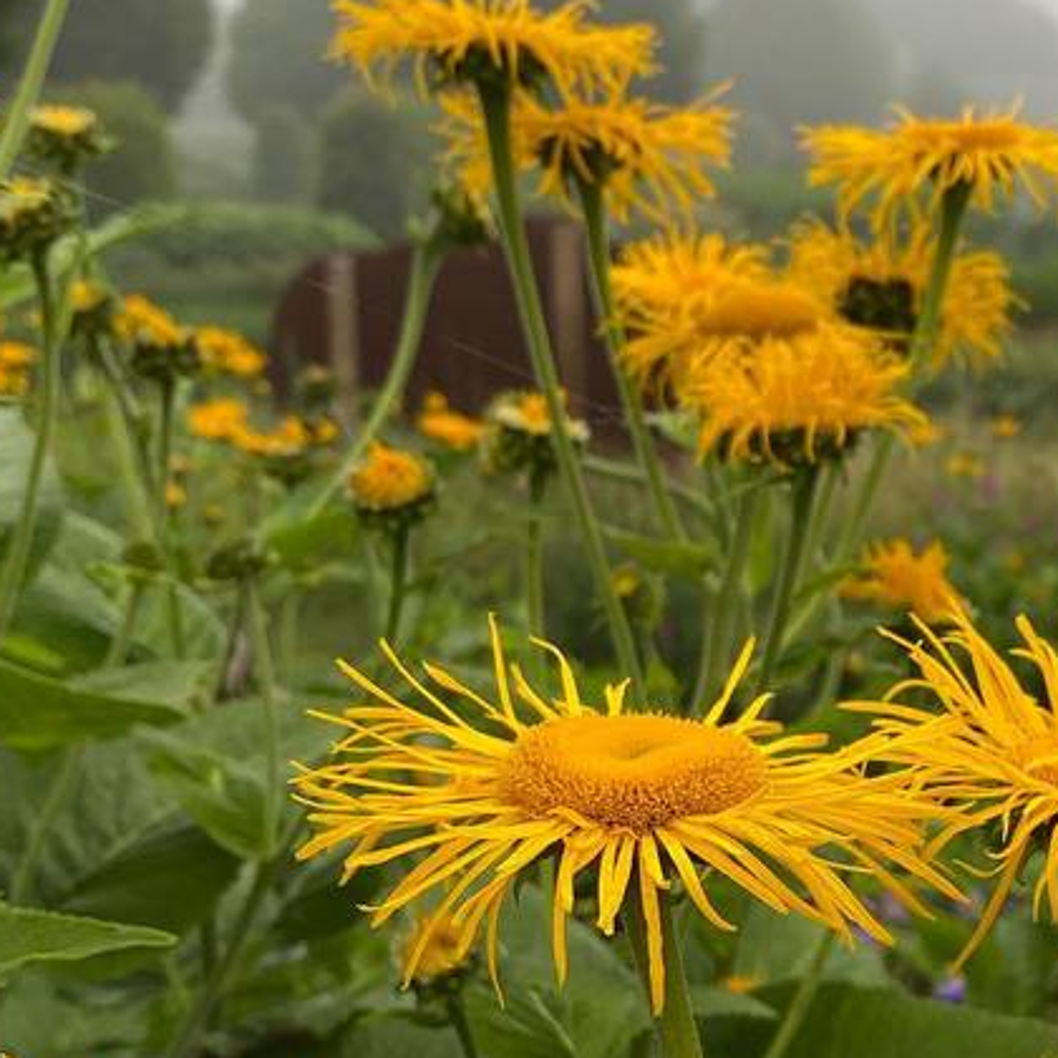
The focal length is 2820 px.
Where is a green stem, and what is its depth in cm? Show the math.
Position in the image: (550, 364)
Edges: (487, 86), (618, 666)
Apparent span = √((618 - 487)² + (666 - 86)²) = 595 px
Real span ≈ 10.1 cm
Depth = focal length × real span / apparent span = 2820 × 10.1 / 595 = 47.9 cm
